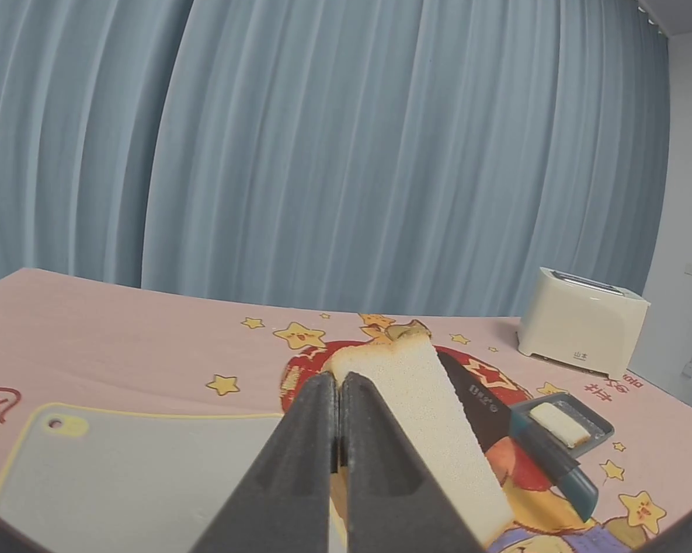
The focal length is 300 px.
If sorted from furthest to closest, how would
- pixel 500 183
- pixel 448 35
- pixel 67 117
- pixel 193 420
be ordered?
1. pixel 500 183
2. pixel 448 35
3. pixel 67 117
4. pixel 193 420

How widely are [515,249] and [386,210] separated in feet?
2.328

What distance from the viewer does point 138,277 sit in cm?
91.8

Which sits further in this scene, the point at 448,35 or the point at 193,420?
the point at 448,35

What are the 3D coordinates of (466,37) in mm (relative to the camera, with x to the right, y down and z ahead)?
(498, -920, 922)

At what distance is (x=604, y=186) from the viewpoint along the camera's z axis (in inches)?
54.31

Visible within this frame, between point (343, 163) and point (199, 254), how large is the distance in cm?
57.8

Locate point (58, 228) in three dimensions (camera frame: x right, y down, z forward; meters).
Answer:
(-1.004, -0.126, 0.790)

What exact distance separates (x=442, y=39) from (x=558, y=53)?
72.0cm

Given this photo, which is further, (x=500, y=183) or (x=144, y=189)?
(x=500, y=183)

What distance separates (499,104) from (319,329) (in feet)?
3.883

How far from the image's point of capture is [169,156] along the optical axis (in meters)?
0.795

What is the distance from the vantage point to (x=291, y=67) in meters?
0.827

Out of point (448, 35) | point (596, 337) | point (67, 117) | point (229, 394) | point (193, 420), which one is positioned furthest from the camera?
point (448, 35)

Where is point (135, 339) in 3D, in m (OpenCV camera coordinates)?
(-0.275, 0.093, 0.350)

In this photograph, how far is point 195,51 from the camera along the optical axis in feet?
2.331

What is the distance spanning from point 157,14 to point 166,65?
0.585 feet

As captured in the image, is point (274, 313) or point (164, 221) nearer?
point (274, 313)

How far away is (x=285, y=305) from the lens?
110.2 cm

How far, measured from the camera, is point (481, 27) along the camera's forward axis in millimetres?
932

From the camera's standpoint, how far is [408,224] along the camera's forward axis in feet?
3.731

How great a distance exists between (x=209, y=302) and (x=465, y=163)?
42.00 inches

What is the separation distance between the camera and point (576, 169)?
4.232 ft
